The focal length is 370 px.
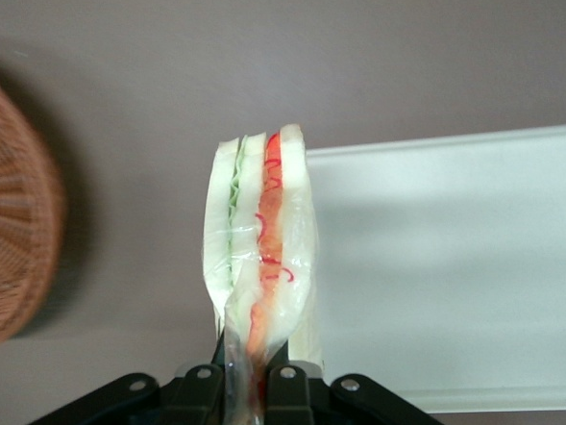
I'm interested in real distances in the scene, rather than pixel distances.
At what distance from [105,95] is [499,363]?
0.450 meters

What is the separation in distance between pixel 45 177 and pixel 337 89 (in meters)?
0.250

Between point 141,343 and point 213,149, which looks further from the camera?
point 141,343

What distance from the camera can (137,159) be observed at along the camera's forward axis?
0.349 meters

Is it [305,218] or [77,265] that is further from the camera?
[77,265]

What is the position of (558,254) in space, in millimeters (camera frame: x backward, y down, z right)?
(-330, 38, 248)

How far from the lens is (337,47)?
316 millimetres

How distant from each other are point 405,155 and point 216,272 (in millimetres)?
234

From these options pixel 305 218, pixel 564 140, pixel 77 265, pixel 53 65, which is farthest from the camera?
pixel 77 265

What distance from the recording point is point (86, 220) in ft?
1.195

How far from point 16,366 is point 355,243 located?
0.393 metres

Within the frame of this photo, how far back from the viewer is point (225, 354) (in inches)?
5.03

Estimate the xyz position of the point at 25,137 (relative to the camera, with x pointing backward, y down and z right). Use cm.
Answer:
(-29.2, -5.9, -20.1)

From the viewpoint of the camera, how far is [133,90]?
13.29 inches

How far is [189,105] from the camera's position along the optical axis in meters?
0.336

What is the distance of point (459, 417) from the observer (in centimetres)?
37.1

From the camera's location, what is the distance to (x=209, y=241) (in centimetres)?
15.6

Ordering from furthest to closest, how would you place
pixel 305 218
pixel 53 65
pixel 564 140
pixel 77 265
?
pixel 77 265 > pixel 53 65 > pixel 564 140 > pixel 305 218

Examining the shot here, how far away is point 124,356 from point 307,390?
1.151 feet

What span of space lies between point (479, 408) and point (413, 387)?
6.9cm

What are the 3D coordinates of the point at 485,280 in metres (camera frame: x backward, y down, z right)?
(-0.340, 0.063, 0.188)

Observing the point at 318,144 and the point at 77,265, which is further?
the point at 77,265

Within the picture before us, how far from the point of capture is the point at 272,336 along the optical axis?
5.11 inches
